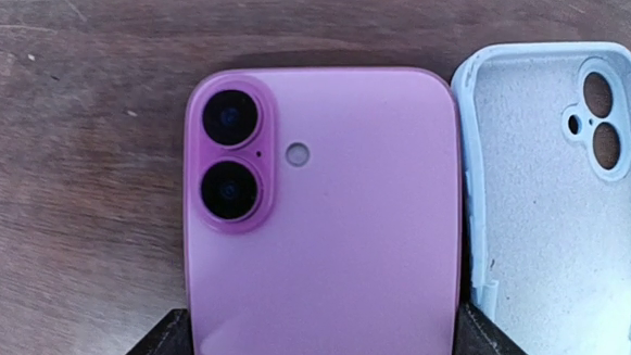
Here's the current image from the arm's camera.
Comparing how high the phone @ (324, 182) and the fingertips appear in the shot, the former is higher.
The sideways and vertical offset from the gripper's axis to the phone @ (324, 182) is 0.00 m left and 0.04 m up.
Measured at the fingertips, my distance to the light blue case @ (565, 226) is 0.08 m.
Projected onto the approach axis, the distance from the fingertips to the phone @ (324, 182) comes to 0.01 m.
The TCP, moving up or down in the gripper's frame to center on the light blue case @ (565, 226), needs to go 0.02 m up.
